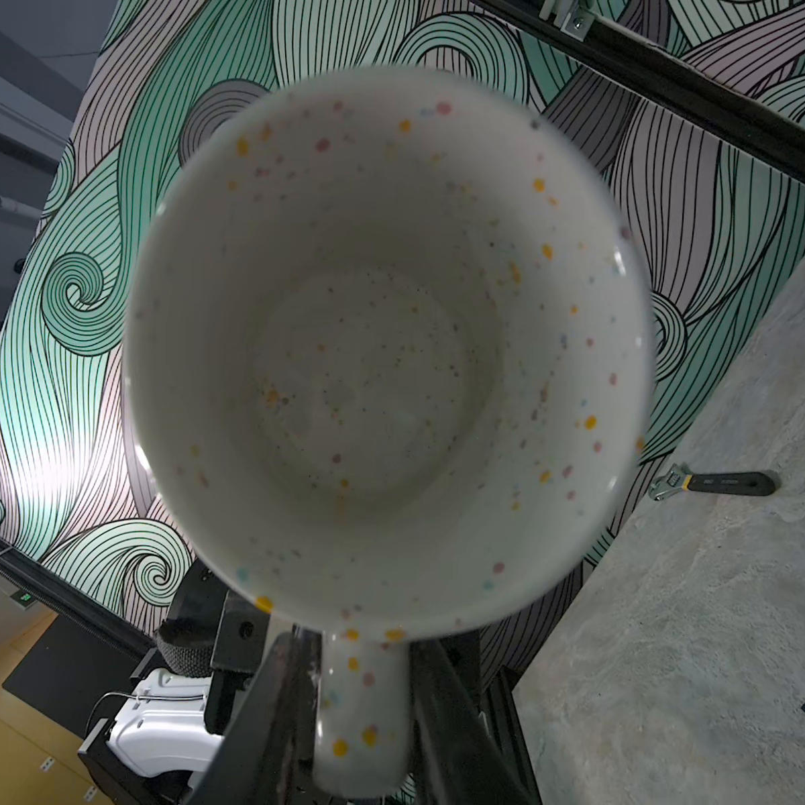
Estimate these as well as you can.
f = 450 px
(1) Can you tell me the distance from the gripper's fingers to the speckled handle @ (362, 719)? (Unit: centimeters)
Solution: It measures 1.4 cm.
